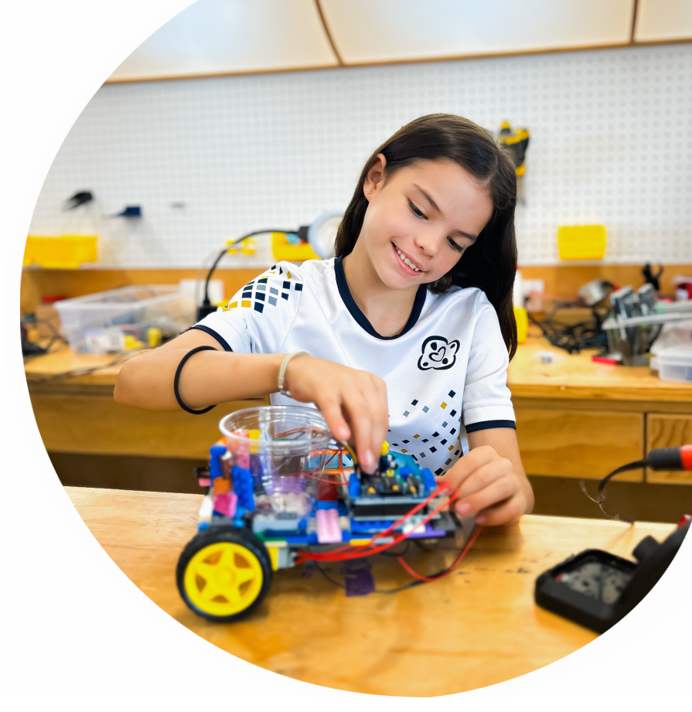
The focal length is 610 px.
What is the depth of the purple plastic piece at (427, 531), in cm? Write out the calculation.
Opposite edges: (403, 532), (444, 530)
Actual size: about 3.7 cm
Size in the image = sqrt((444 - 403)^2 + (532 - 530)^2) = 41 px
Distance from the camera = focal length * actual size / size in the image = 610 * 3.7 / 41 = 55.0 cm
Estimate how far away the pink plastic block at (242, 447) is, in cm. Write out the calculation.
Opposite edges: (242, 430), (241, 468)
Actual size: about 3.5 cm
Size in the image = sqrt((242 - 241)^2 + (468 - 430)^2) = 38 px
Distance from the camera = focal length * actual size / size in the image = 610 * 3.5 / 38 = 56.2 cm
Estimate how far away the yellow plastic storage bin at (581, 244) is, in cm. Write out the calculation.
Opposite edges: (557, 242), (606, 242)
Actual size: about 15.6 cm
Size in the image = 606 - 557 = 49 px
Distance from the camera = focal length * actual size / size in the image = 610 * 15.6 / 49 = 194.2 cm
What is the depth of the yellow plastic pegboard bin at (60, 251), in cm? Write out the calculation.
Opposite edges: (23, 252), (97, 251)
Actual size: about 27.0 cm
Size in the image = sqrt((97 - 23)^2 + (252 - 251)^2) = 74 px
Distance from the camera = focal length * actual size / size in the image = 610 * 27.0 / 74 = 222.6 cm
